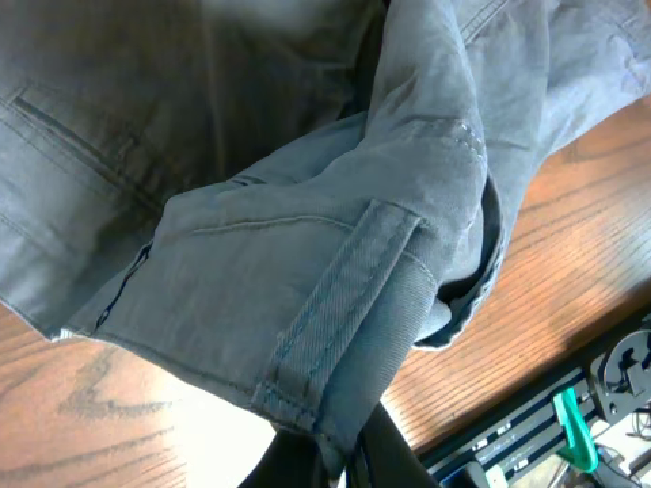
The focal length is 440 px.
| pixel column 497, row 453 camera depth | 36.9 cm |
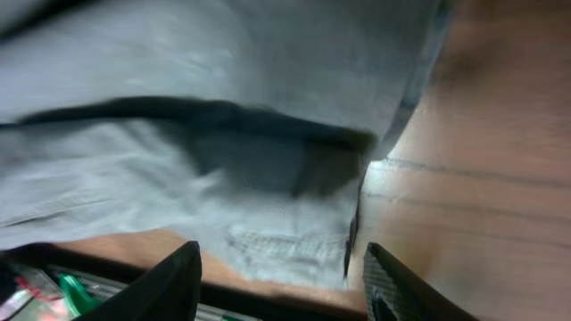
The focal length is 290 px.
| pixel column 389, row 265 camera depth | 7.7 cm |
